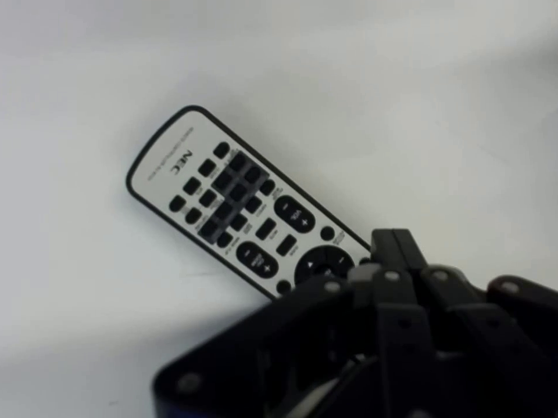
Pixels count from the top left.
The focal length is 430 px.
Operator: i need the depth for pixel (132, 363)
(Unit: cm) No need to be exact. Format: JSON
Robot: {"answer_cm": 22}
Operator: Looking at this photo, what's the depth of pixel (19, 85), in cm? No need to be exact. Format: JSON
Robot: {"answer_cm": 20}
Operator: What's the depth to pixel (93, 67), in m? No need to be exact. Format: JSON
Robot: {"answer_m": 0.21}
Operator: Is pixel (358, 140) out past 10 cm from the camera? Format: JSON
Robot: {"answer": true}
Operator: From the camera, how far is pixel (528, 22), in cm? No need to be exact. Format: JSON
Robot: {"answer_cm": 22}
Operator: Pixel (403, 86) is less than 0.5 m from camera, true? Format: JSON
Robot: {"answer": true}
